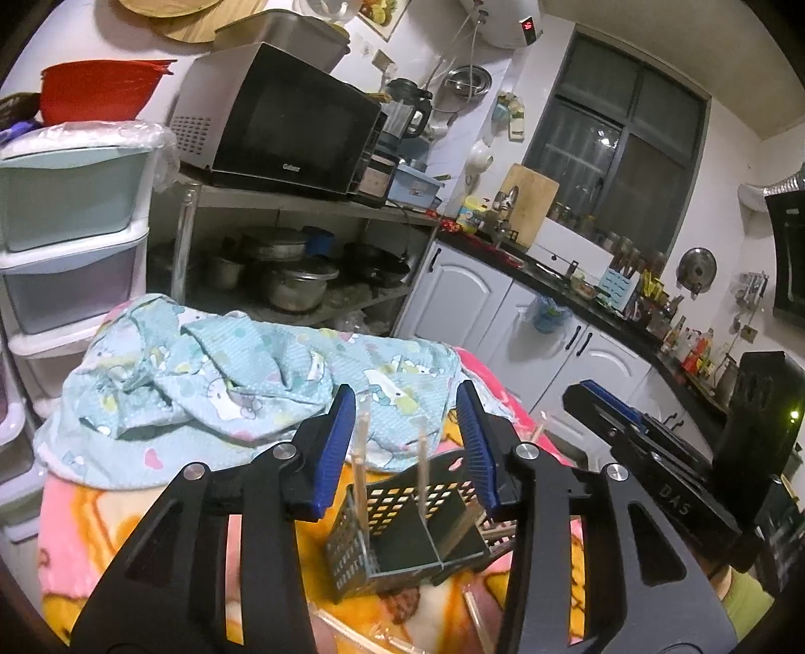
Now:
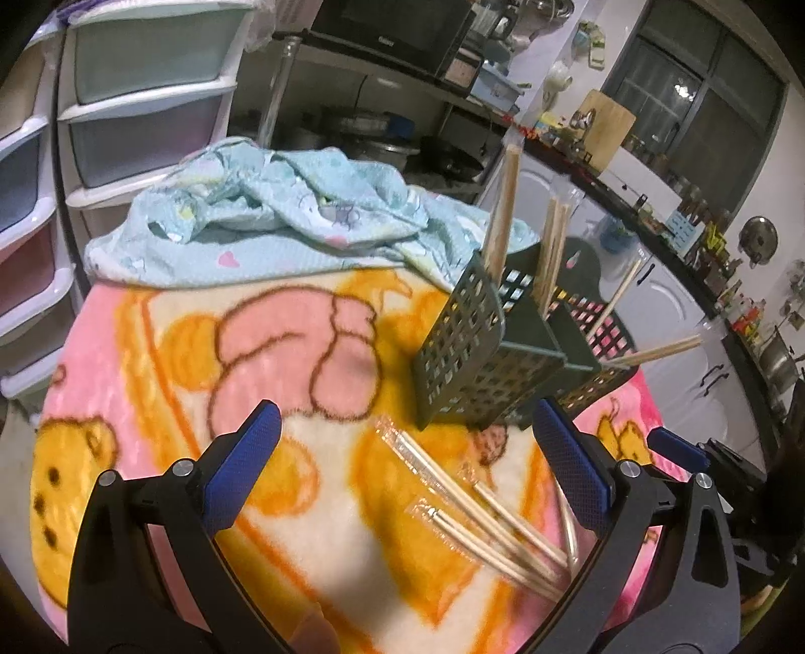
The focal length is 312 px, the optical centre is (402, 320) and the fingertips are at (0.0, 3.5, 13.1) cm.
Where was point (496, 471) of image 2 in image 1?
[411, 625]
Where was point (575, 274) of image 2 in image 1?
[458, 470]
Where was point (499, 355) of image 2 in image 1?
[374, 578]
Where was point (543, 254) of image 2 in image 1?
[419, 473]
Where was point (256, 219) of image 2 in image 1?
[169, 419]
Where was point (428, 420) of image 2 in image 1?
[341, 597]
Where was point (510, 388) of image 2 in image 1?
[401, 580]
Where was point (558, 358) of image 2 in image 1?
[434, 567]
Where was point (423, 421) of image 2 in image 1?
[338, 598]
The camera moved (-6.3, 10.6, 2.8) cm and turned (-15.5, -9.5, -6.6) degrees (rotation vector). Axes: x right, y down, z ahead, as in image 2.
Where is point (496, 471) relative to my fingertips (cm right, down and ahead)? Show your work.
Same point in image 1: (411, 625)
Lens distortion: too large to triangulate
Depth by eye ≈ 22.6 cm
Right of the camera ≈ 7.8 cm
Down from the camera ≈ 12.4 cm
From the fingertips = (right, down, depth) − fingertips = (7.8, 12.4, 22.6) − (0.0, 3.5, 13.1) = (7.8, 8.9, 9.5) cm
Is that point where the fingertips would close? no
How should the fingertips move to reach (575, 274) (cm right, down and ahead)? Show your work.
Same point in image 1: (458, 470)
Lens distortion: too large to triangulate
Depth by eye ≈ 22.7 cm
Right of the camera ≈ 14.3 cm
Down from the camera ≈ -3.8 cm
From the fingertips = (right, down, depth) − fingertips = (14.3, -3.8, 22.7) − (0.0, 3.5, 13.1) = (14.3, -7.3, 9.6) cm
Is that point where the fingertips would close? no
